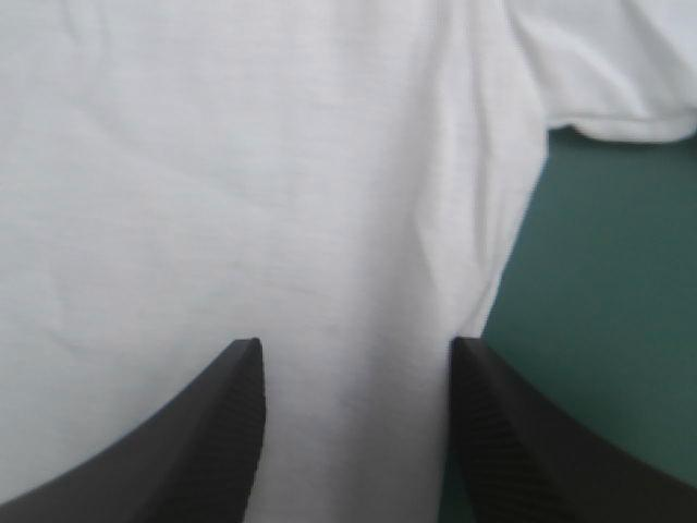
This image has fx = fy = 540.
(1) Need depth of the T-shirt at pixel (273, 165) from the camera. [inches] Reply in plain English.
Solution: The T-shirt at pixel (273, 165) has a depth from the camera of 5.3 in.
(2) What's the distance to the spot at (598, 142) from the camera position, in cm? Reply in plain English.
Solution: The spot at (598, 142) appears at a camera distance of 13.5 cm.
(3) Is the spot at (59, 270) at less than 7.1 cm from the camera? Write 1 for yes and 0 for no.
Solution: 0
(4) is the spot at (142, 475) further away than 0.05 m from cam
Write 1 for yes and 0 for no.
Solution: 1
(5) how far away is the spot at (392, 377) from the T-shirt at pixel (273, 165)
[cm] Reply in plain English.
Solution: The T-shirt at pixel (273, 165) and the spot at (392, 377) sit about 5.8 cm from each other.
